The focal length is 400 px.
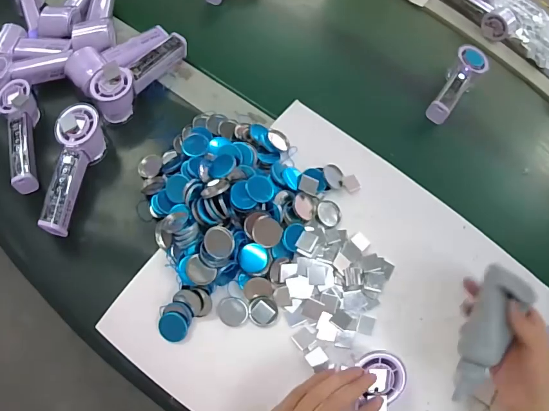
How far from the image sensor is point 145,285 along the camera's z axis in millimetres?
409

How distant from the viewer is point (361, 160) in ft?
1.577

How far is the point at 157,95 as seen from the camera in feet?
1.622

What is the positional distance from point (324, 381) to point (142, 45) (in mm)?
459

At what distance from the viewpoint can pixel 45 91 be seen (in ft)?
1.625

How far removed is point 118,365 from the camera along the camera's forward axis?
379 millimetres

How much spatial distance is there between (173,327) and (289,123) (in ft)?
0.931

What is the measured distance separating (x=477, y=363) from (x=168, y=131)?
44.7 cm

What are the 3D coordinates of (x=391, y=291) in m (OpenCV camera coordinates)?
(0.133, 0.100, 0.432)

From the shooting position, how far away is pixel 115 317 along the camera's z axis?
39.5 cm

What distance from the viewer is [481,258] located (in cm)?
45.1

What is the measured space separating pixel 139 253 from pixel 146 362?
12.0cm

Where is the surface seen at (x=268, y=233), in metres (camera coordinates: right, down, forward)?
(-0.006, 0.030, 0.426)

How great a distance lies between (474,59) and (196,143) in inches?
17.41

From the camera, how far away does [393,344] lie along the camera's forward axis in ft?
1.350

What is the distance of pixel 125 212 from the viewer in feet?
1.446

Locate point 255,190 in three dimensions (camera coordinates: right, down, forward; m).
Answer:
(-0.020, -0.016, 0.428)
